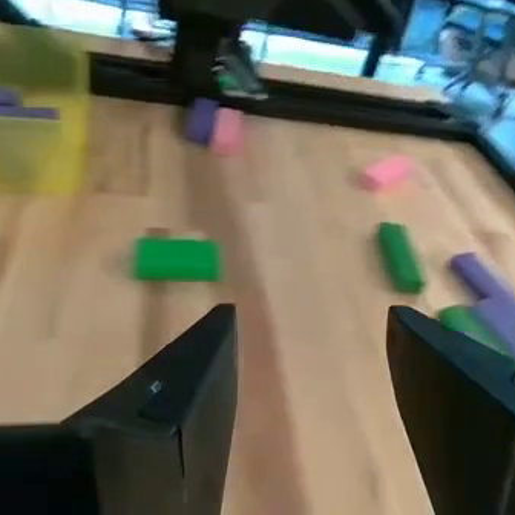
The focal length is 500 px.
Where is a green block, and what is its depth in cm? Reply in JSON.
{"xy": [175, 258], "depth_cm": 35.0}
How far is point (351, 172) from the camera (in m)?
0.532
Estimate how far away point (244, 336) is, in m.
0.326
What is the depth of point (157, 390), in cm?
6.8
